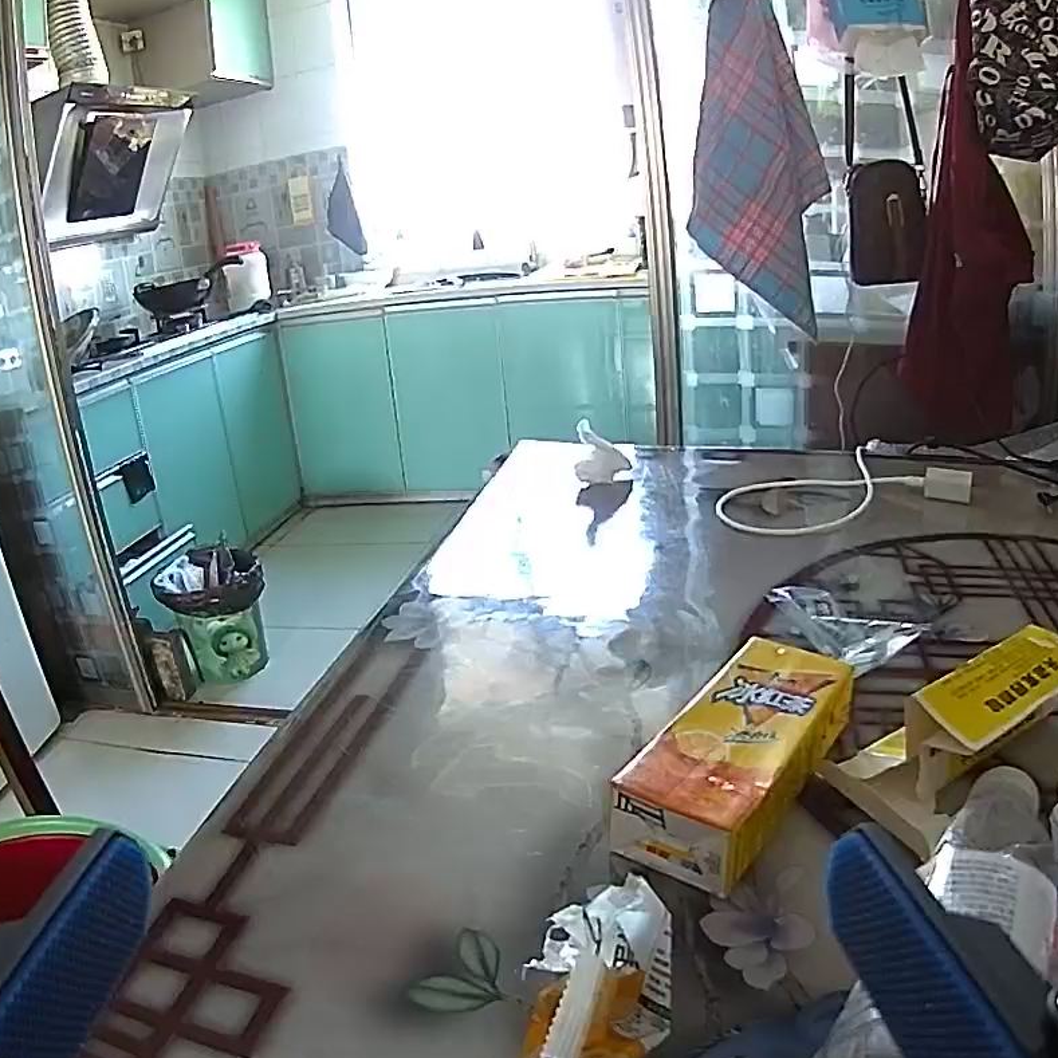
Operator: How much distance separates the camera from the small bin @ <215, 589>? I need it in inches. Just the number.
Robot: 73.7
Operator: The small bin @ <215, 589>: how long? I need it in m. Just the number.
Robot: 0.344
